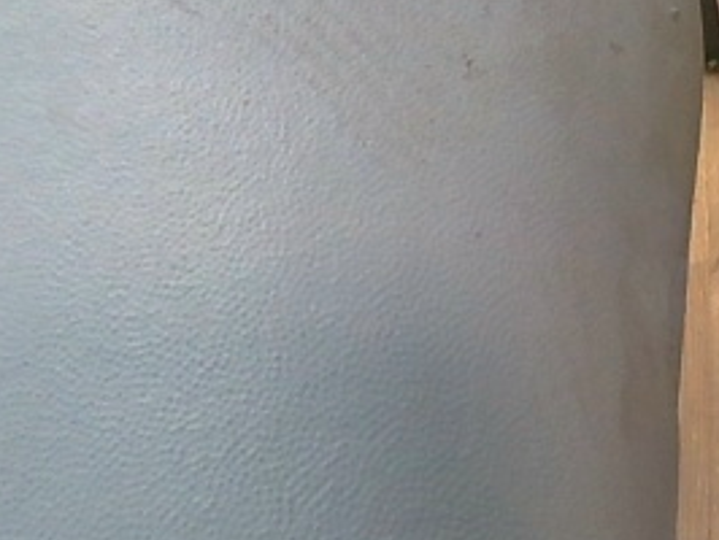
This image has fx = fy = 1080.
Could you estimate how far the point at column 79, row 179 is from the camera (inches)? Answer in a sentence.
Its depth is about 3.2 in.
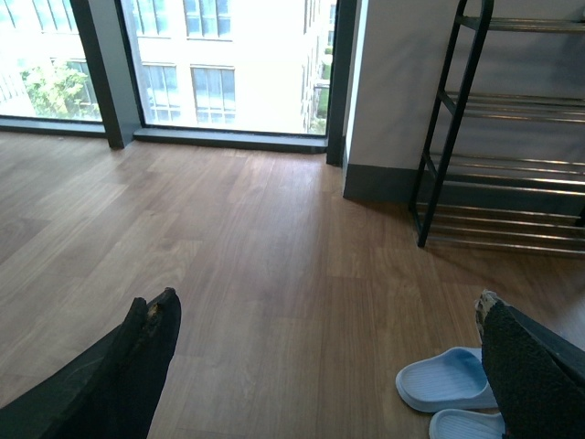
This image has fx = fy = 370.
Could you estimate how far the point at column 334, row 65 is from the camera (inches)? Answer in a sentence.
Its depth is about 48.8 in.
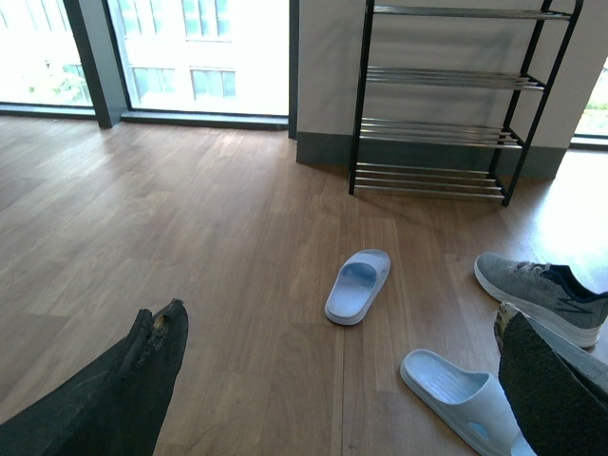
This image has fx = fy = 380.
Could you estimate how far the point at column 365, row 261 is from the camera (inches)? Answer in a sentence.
Its depth is about 32.0 in.
